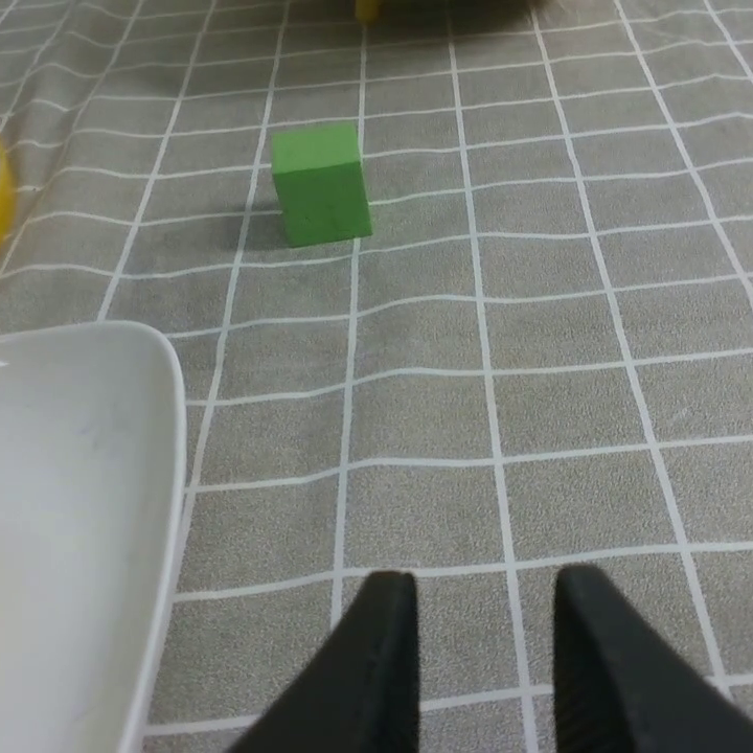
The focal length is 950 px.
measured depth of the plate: 30.8 cm.
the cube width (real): 3.6 cm.
